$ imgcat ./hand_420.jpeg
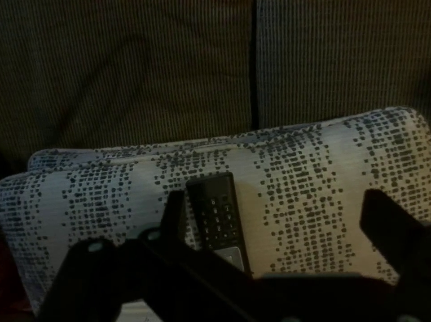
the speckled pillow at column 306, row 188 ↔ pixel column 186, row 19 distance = 298 millimeters
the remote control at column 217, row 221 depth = 344 millimeters
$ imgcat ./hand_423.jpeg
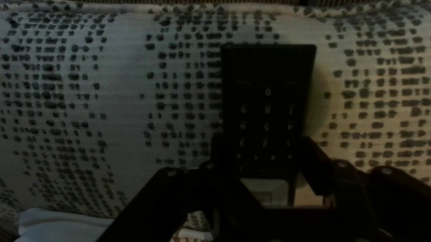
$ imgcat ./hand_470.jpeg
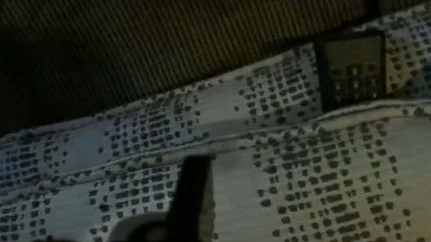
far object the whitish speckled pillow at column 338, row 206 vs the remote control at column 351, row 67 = the remote control
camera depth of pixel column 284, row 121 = 448 millimeters
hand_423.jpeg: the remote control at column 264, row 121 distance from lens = 141 millimeters
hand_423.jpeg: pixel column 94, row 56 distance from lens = 174 millimeters
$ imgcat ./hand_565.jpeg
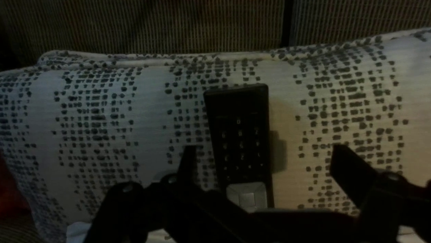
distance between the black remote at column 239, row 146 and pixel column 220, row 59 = 100 millimeters
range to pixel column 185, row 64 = 257 millimeters
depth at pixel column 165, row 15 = 364 millimeters
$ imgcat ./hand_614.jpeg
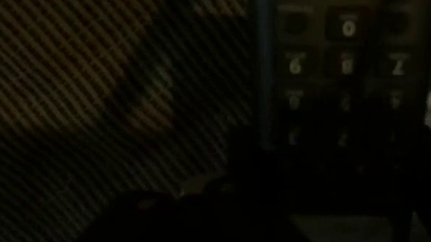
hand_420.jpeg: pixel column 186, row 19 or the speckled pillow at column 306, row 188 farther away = pixel column 186, row 19
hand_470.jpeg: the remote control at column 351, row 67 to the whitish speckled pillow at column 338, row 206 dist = 113 millimeters
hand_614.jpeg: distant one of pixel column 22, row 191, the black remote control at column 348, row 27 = pixel column 22, row 191
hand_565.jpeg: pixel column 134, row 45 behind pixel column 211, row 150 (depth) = 156 millimeters
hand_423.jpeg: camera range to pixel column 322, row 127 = 154 millimeters
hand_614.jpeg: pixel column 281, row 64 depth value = 136 millimeters
